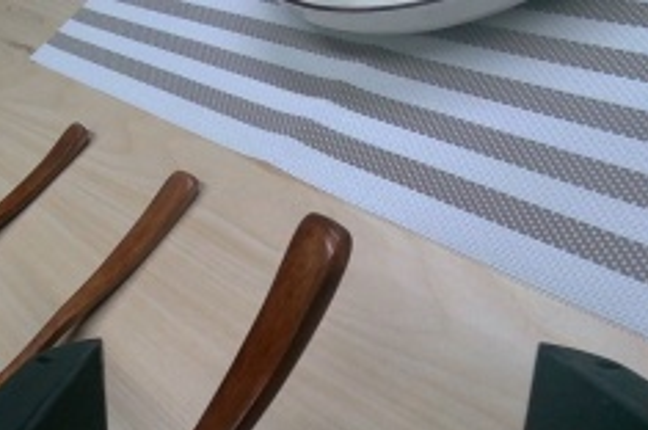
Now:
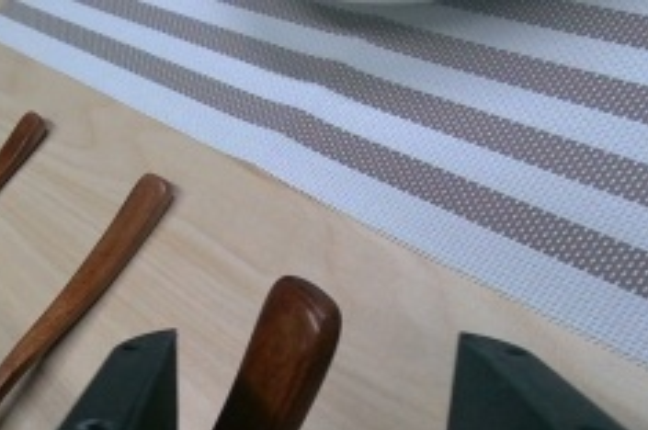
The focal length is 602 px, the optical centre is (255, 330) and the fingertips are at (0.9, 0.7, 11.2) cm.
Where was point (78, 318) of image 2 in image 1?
[113, 289]
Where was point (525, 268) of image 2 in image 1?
[514, 249]
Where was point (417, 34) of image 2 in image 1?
[414, 60]
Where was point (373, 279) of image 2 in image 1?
[367, 252]
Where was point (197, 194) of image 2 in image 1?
[219, 188]
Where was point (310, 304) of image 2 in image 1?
[329, 230]
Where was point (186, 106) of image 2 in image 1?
[211, 118]
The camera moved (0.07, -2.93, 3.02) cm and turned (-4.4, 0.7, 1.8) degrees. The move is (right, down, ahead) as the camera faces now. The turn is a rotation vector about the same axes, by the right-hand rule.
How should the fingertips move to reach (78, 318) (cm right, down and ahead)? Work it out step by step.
Match in image 1: (113, 289)
Lens distortion: small
Without the rotation = (113, 289) rotated by (4.4, -0.7, -1.8) degrees = (102, 247)
Shift in y = 247 - 318 = -71 px
Pixels from centre = 247 - 330 = -83 px
Depth = (focal length * move down - pixels from centre * move ahead) / shift = (602 * (-2.93) - (-83) * 3.02) / (-71) = (-1763.86 - (-250.66)) / (-71) = -1513.2 / (-71) = 21.3 cm
Right of the camera = (x - centre x) * depth / focal length = (78 - 255) * 21.3 / 602 = -6.3 cm
Down from the camera = (y - centre y) * depth / focal length = (318 - 330) * 21.3 / 602 = -0.4 cm
From the fingertips = (right, down, depth) - fingertips = (-6.3, -0.4, 21.3) - (0.9, 0.7, 11.2) = (-7.2, -1.1, 10.1) cm
Between the fingers? no
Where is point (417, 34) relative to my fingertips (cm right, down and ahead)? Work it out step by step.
Match in image 1: (414, 60)
Lens distortion: small
Without the rotation = (414, 60) rotated by (4.4, -0.7, -1.8) degrees = (403, -2)
Shift in y = -2 - 34 = -36 px
Pixels from centre = -2 - 330 = -332 px
Depth = (focal length * move down - pixels from centre * move ahead) / shift = (602 * (-2.93) - (-332) * 3.02) / (-36) = (-1763.86 - (-1002.64)) / (-36) = -761.22 / (-36) = 21.1 cm
Right of the camera = (x - centre x) * depth / focal length = (417 - 255) * 21.1 / 602 = 5.7 cm
Down from the camera = (y - centre y) * depth / focal length = (34 - 330) * 21.1 / 602 = -10.4 cm
From the fingertips = (right, down, depth) - fingertips = (5.7, -10.4, 21.1) - (0.9, 0.7, 11.2) = (4.8, -11.1, 9.9) cm
Between the fingers? no
